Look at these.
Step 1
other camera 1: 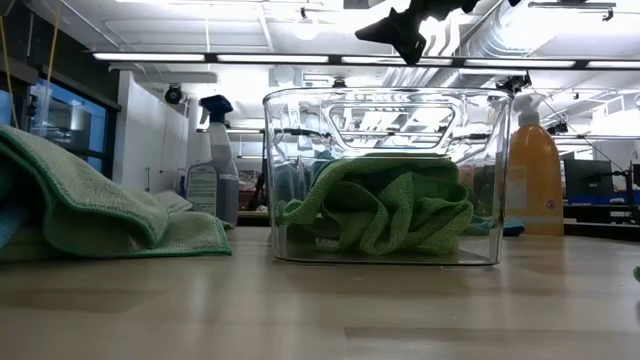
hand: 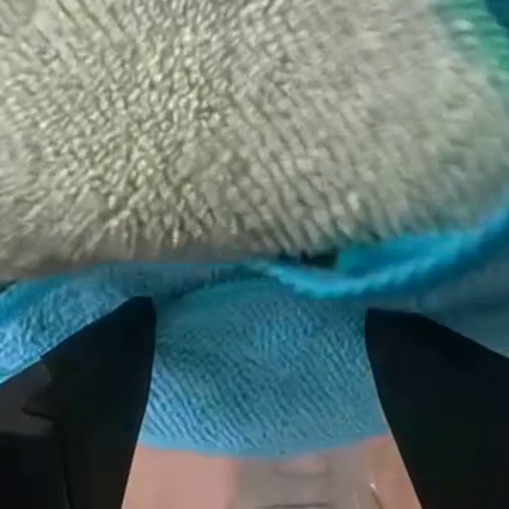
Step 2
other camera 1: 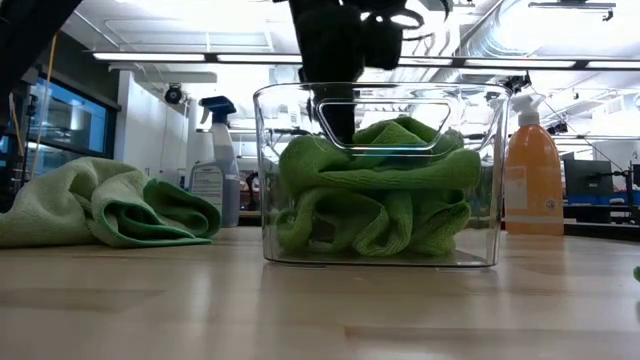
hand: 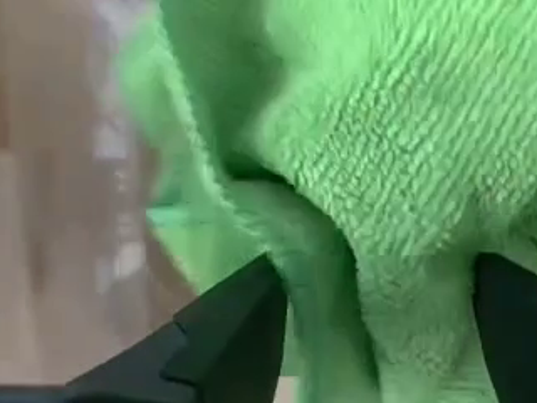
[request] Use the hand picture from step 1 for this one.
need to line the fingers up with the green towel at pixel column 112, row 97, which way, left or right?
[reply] left
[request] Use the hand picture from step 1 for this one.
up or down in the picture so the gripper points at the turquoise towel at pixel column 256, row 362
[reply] down
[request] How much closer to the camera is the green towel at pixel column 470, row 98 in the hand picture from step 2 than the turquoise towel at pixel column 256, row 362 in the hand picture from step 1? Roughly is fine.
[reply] 1 in
